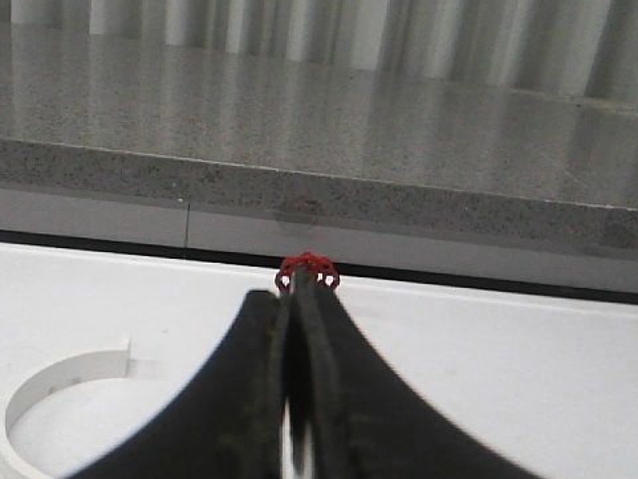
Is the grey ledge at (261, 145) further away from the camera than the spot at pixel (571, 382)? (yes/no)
Yes.

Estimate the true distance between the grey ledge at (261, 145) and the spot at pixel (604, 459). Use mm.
373 millimetres.

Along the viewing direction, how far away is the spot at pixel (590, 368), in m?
0.527 metres.

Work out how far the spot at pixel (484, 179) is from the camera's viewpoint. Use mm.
609 millimetres.

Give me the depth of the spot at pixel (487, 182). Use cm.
60.1 centimetres.

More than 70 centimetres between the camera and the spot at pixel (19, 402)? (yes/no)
No.

